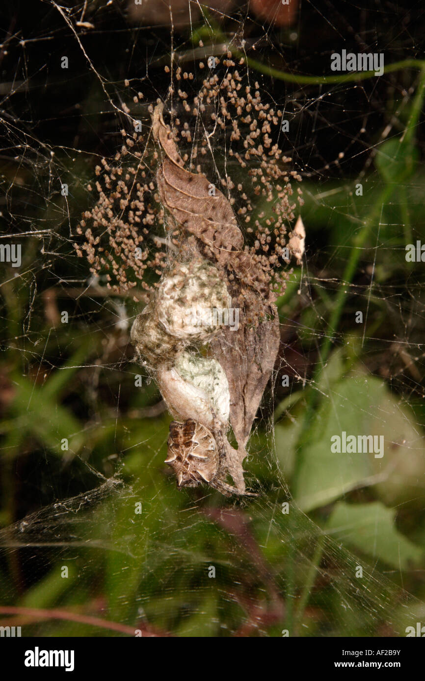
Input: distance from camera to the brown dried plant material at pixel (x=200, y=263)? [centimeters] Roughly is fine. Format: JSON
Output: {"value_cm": 9}
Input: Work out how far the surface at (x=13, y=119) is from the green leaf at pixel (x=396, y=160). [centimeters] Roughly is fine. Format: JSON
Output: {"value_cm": 7}
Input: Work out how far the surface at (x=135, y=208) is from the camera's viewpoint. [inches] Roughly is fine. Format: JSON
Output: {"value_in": 4}
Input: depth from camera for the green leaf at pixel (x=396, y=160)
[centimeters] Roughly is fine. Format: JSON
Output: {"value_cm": 9}
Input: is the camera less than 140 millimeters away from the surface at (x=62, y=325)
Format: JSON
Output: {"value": true}
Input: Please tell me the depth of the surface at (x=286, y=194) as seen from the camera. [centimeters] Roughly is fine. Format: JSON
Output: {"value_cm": 9}
